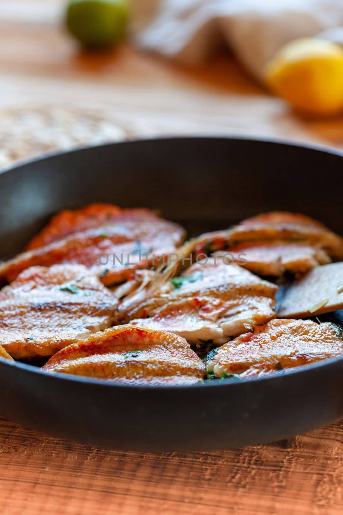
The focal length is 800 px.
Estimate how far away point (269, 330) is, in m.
0.513
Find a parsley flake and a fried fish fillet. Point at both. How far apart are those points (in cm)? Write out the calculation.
Parsley flake: at (186, 279), depth ≈ 56.9 cm
Fried fish fillet: at (131, 357), depth ≈ 47.8 cm
Difference in the image plane ≈ 5.6 cm
Depth difference = 56.9 - 47.8 = 9.1 cm
Distance = √(difference in the image plane² + depth difference²) = √(5.6² + 9.1²) = 10.7 cm
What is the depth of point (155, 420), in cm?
42.9
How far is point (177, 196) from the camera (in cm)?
69.1
